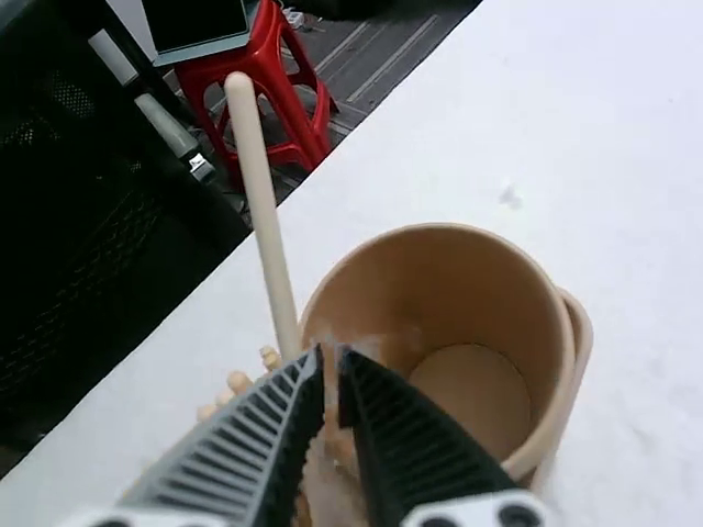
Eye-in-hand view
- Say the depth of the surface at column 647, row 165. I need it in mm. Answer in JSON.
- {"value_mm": 324}
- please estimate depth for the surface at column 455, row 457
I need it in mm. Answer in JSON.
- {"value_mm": 96}
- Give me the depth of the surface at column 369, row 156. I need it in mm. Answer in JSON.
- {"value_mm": 384}
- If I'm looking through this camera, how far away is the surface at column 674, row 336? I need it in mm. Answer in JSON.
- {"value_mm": 274}
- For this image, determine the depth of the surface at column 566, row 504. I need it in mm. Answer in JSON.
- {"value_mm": 251}
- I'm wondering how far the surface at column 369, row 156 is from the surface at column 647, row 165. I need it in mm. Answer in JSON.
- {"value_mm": 187}
